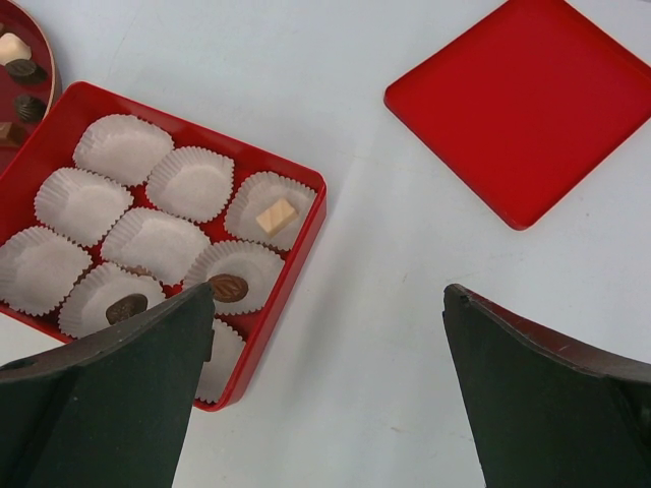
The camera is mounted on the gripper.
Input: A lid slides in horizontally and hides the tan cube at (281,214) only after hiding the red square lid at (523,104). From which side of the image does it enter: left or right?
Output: Right.
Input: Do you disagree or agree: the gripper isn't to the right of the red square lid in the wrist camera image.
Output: Agree.
